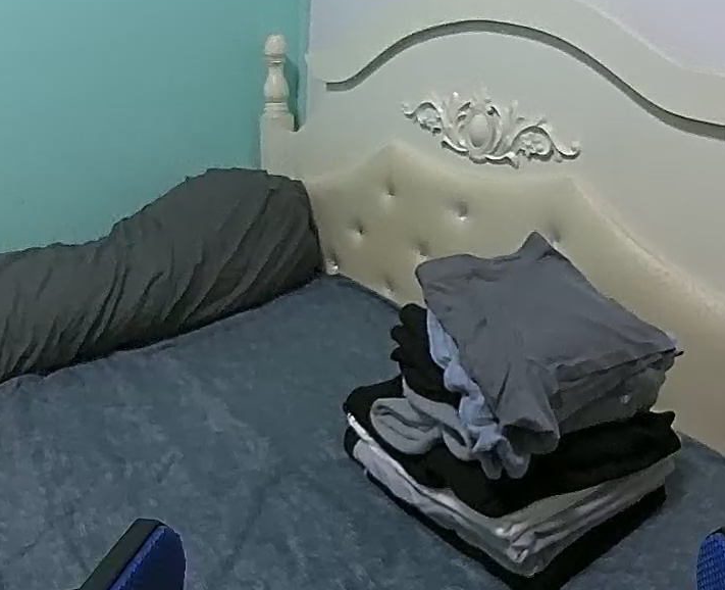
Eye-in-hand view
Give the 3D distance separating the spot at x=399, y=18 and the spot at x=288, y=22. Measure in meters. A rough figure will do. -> Around 0.54 meters, point to point.
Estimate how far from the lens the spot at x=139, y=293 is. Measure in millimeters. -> Estimated at 1125 millimeters.
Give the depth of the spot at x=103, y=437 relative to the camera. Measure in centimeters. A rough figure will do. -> Its depth is about 88 centimeters.
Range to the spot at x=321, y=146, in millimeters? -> Close to 1377 millimeters.
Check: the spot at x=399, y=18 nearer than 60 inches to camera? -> Yep.
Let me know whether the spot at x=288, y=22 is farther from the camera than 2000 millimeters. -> Nope.
